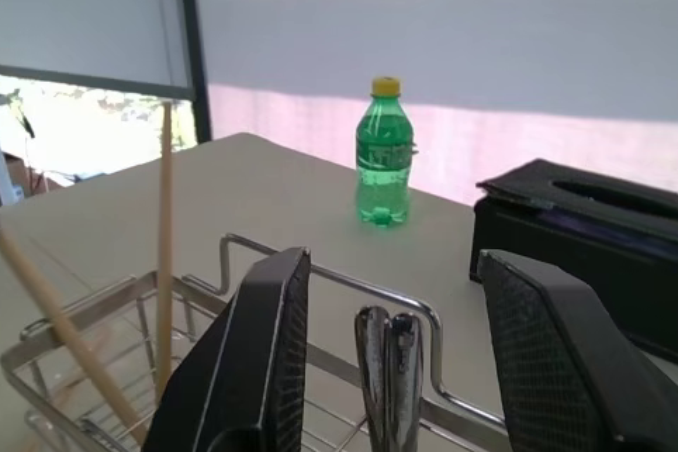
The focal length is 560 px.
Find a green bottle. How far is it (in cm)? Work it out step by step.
Pixel: (383, 130)
Edge pixels: (384, 78), (384, 224)
Size in the image = 224 − 78 = 146 px
Actual size ≈ 16.4 cm
Distance from the camera = focal length × actual size ÷ size in the image = 560 × 16.4 ÷ 146 = 62.9 cm
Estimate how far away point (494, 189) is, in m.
0.522
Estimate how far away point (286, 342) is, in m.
0.073
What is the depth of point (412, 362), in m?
0.104
